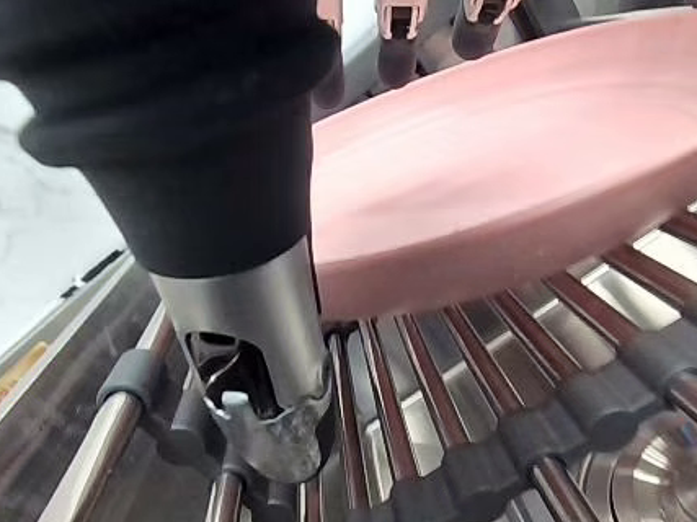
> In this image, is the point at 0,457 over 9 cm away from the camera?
Yes.
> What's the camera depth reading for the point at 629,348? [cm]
8.7 cm.
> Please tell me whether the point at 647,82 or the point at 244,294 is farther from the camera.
The point at 647,82.
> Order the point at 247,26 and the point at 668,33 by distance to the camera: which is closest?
The point at 247,26.
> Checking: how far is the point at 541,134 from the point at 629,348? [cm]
15.3 cm.
